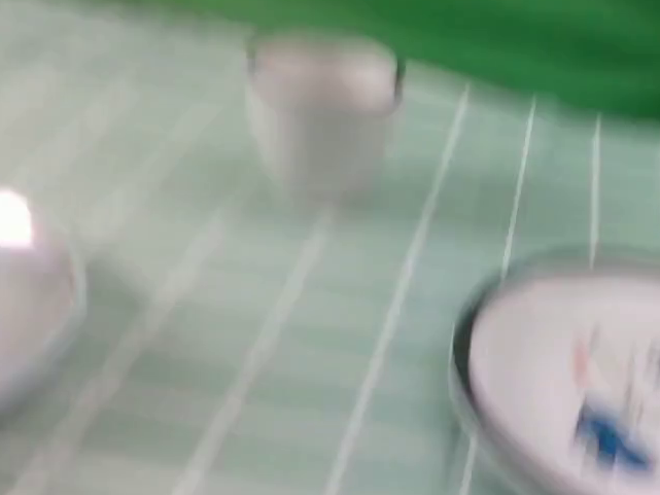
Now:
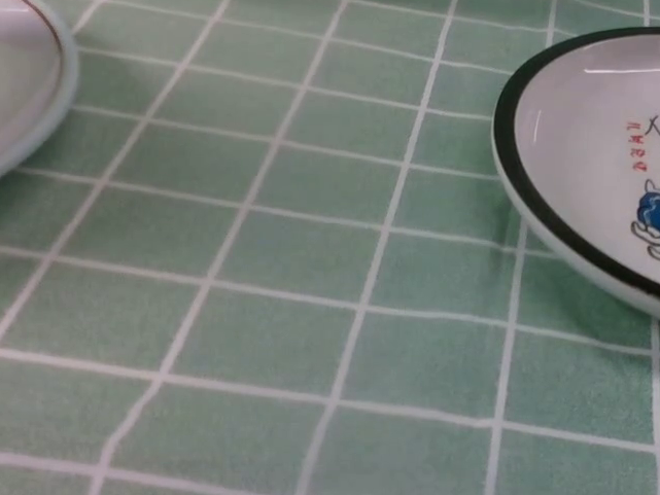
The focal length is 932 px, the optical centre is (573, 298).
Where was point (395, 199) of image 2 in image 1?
[359, 413]
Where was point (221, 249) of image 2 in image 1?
[199, 463]
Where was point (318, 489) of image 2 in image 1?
out of view
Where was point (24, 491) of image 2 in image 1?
out of view
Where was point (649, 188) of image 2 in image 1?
[586, 405]
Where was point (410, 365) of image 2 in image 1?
out of view
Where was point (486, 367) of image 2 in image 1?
out of view
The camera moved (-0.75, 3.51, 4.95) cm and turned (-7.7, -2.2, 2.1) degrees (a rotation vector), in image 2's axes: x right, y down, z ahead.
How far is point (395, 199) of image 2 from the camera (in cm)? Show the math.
In image 1: (359, 413)
Lens distortion: small
Without the rotation = (359, 413) rotated by (7.7, 2.2, -2.1) degrees = (400, 294)
Parallax in y = 294 − 199 = 95 px
Pixels from centre = 294 − 298 = -4 px
Depth = (focal length × move down − pixels from centre × move ahead) ÷ parallax = (932 × 3.51 − (-4) × 4.95) ÷ 95 = (3271.32 − (-19.8)) ÷ 95 = 3291.12 ÷ 95 = 34.6 cm
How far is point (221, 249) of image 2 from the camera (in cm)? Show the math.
In image 1: (199, 463)
Lens distortion: small
Without the rotation = (199, 463) rotated by (7.7, 2.2, -2.1) degrees = (249, 347)
Parallax in y = 347 − 249 = 98 px
Pixels from centre = 347 − 298 = 49 px
Depth = (focal length × move down − pixels from centre × move ahead) ÷ parallax = (932 × 3.51 − 49 × 4.95) ÷ 98 = (3271.32 − 242.55) ÷ 98 = 3028.77 ÷ 98 = 30.9 cm
